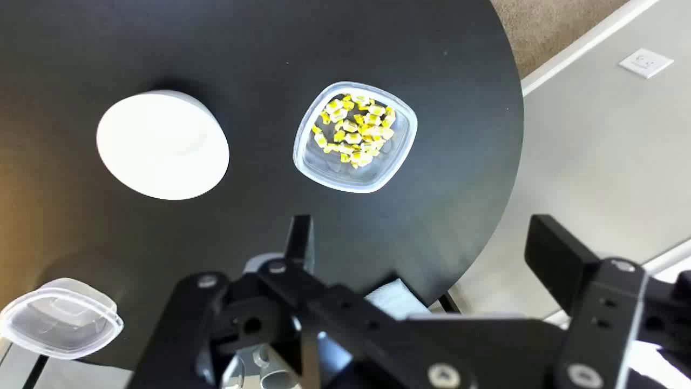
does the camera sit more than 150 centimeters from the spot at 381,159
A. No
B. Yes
A
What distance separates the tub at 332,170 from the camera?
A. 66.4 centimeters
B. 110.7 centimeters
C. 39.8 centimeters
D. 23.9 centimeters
A
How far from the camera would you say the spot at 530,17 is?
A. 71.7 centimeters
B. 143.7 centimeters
B
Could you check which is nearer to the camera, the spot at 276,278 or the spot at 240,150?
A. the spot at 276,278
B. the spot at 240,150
A
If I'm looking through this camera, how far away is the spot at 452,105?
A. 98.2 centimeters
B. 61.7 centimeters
B
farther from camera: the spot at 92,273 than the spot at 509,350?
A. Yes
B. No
A
